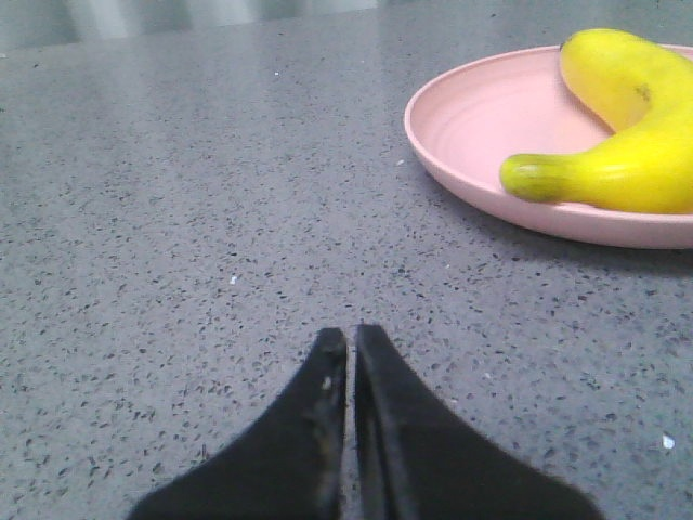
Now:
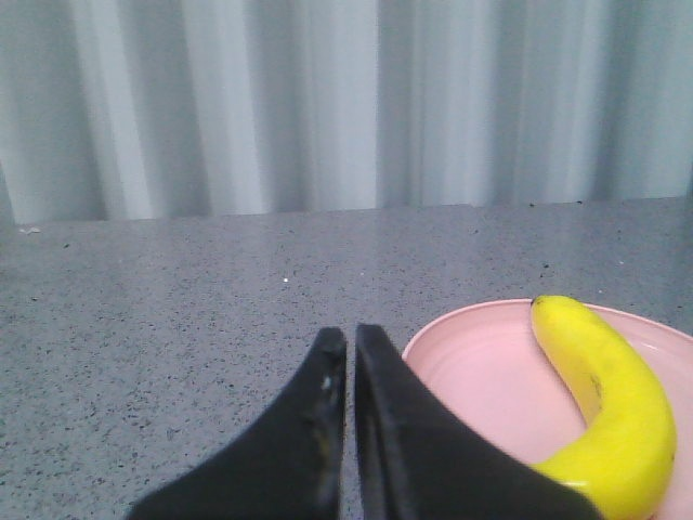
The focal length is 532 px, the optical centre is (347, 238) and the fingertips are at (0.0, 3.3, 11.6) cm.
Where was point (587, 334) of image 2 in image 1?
[632, 50]
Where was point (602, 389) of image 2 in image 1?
[652, 92]
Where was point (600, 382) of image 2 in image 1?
[649, 88]
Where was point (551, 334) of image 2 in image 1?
[587, 65]
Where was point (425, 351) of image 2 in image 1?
[429, 110]
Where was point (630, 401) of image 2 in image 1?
[688, 93]
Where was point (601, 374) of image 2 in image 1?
[650, 80]
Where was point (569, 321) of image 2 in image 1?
[610, 44]
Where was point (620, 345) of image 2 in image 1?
[675, 53]
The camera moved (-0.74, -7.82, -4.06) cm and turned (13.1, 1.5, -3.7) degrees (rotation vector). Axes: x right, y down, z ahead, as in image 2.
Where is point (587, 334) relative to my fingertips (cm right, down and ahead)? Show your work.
Match in image 1: (632, 50)
Lens distortion: small
With the camera's turn undone = (632, 50) rotated by (-13.1, -1.5, 3.7) degrees = (608, 197)
Disparity in y = 197 - 334 = -137 px
Pixels from centre = 197 - 238 = -41 px
Depth = (focal length · move down - pixels from centre · move ahead) / disparity = (532 · (-7.82) - (-41) · (-4.06)) / (-137) = (-4160.24 - 166.46) / (-137) = -4326.7 / (-137) = 31.6 cm
Right of the camera ≈ 14.1 cm
Down from the camera ≈ 5.6 cm
From the fingertips = (right, down, depth) - fingertips = (14.1, 5.6, 31.6) - (0.0, 3.3, 11.6) = (14.1, 2.3, 20.0) cm
Would closing now pinch that exact spot? no
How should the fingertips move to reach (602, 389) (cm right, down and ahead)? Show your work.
Match in image 1: (652, 92)
Lens distortion: small
With the camera's turn undone = (652, 92) rotated by (-13.1, -1.5, 3.7) degrees = (629, 237)
Disparity in y = 237 - 389 = -152 px
Pixels from centre = 237 - 238 = -1 px
Depth = (focal length · move down - pixels from centre · move ahead) / disparity = (532 · (-7.82) - (-1) · (-4.06)) / (-152) = (-4160.24 - 4.06) / (-152) = -4164.3 / (-152) = 27.4 cm
Right of the camera ≈ 13.0 cm
Down from the camera ≈ 7.7 cm
From the fingertips = (right, down, depth) - fingertips = (13.0, 7.7, 27.4) - (0.0, 3.3, 11.6) = (13.0, 4.4, 15.8) cm
Would closing now pinch that exact spot? no
